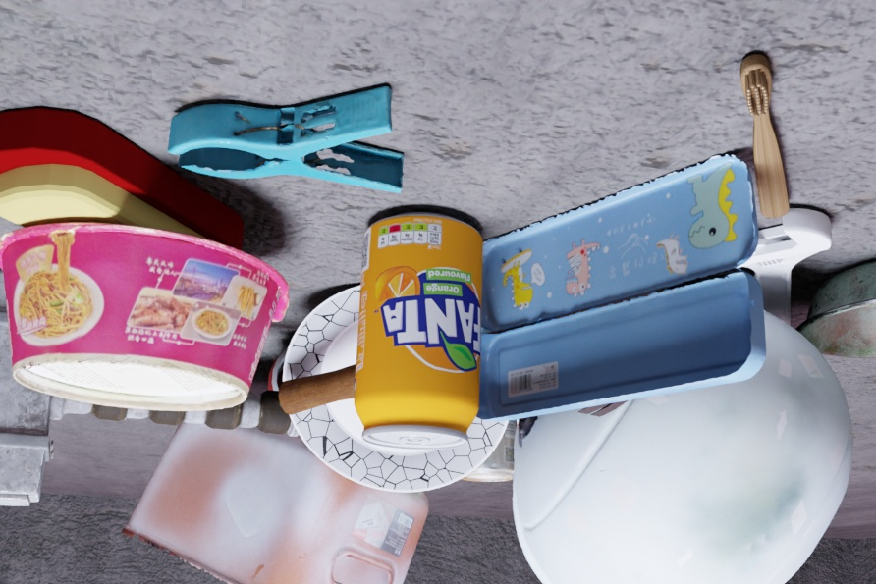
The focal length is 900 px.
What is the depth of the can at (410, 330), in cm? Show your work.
Edge pixels: (422, 212), (415, 449)
Actual span: about 15.3 cm
Apparent span = sqrt((422 - 415)^2 + (449 - 212)^2) = 237 px
Depth = focal length * actual span / apparent span = 900 * 15.3 / 237 = 58.1 cm
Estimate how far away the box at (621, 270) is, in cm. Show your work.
Edge pixels: (482, 292), (760, 292)
Actual span: about 16.6 cm
Apparent span = 760 - 482 = 278 px
Depth = focal length * actual span / apparent span = 900 * 16.6 / 278 = 53.7 cm
